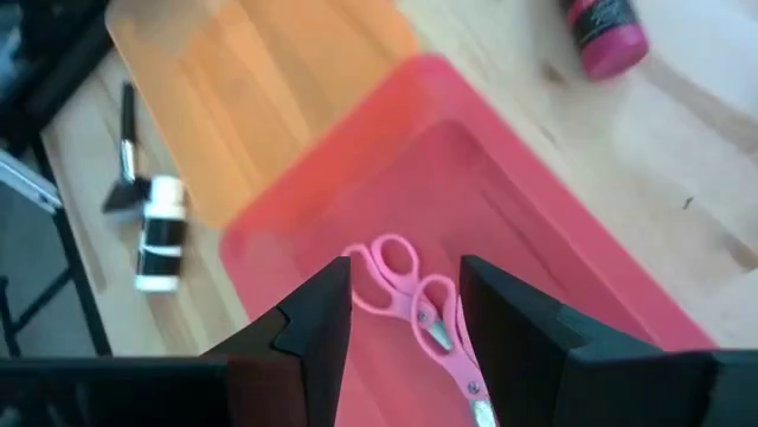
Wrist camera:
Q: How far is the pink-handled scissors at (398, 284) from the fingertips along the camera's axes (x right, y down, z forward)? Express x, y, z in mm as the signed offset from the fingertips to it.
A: (4, 30, 152)
